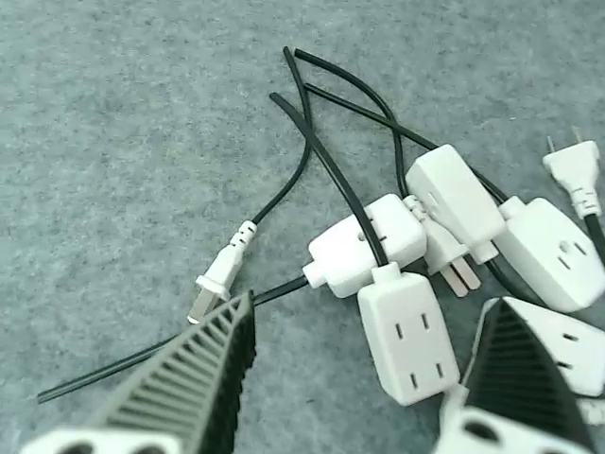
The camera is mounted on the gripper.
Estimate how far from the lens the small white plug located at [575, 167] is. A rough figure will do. The small white plug located at [575, 167] is at a depth of 191 millimetres.
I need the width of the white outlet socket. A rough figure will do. From the image, the width of the white outlet socket is estimated at 30 millimetres.
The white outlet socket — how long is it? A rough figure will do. Along its longest axis, the white outlet socket measures 44 millimetres.
